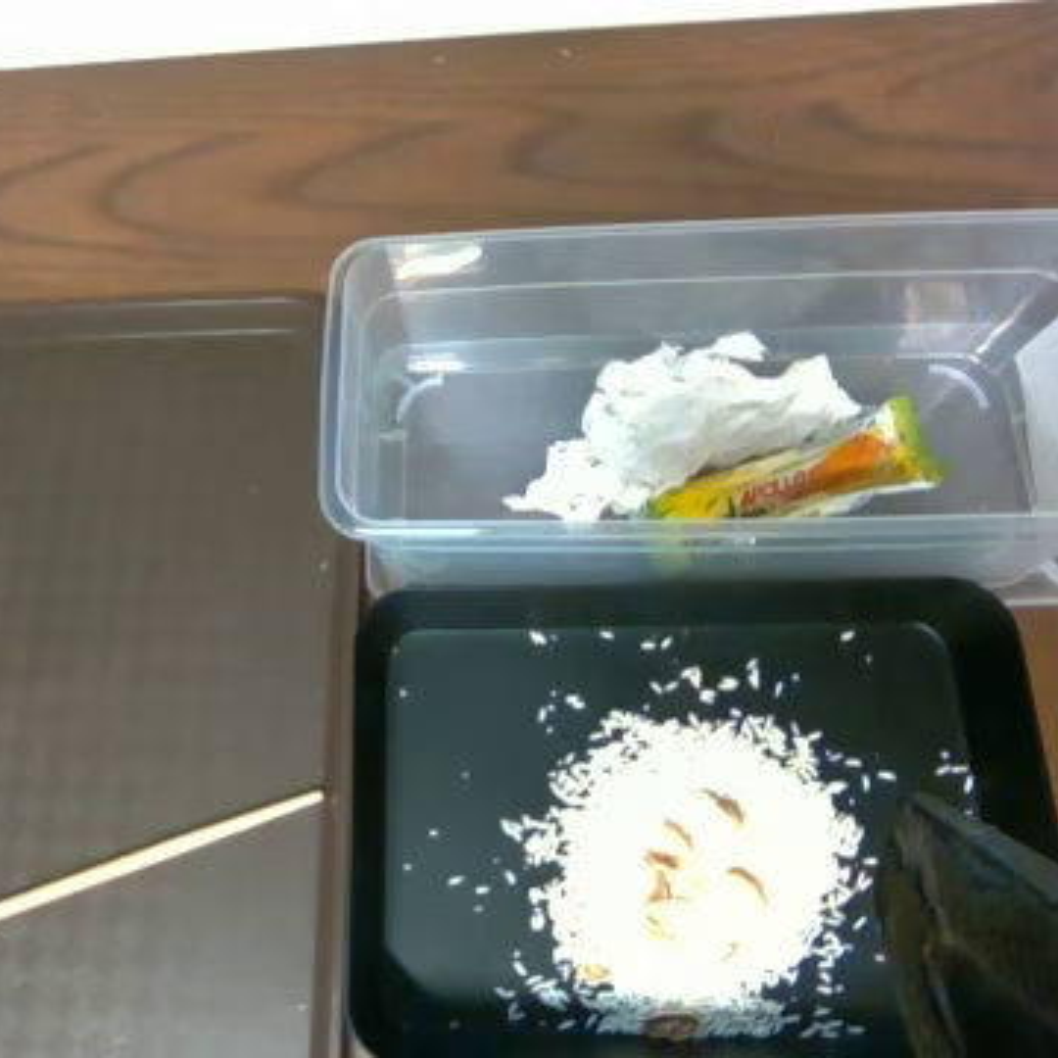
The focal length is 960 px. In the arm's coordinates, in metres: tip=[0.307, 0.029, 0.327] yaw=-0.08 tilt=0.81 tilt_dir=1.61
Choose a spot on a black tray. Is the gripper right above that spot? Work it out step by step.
Black tray: pixel (451, 762)
Going straight down, the gripper lands at: (493, 893)
Gap right in the picture ≈ -0.017 m
Gap up in the picture ≈ 0.054 m
Picture right, in the arm's axes = (cos(yaw), sin(yaw)) = (cos(-0.08), sin(-0.08)) = (0.997, -0.080)
Picture up, in the arm's axes = (-sin(yaw), cos(yaw)) = (0.080, 0.997)
Move = gap right * picture right + gap up * picture up = -0.017 * (0.997, -0.080) + 0.054 * (0.080, 0.997) = (-0.013, 0.055) m
Target = tip + move = (0.307, 0.029) + (-0.013, 0.055) = (0.294, 0.084) m
Distance to move = sqrt((-0.013)^2 + 0.055^2) = 0.057 m
Lined up (within 0.02 m)? 0.057 >= 0.02, so no
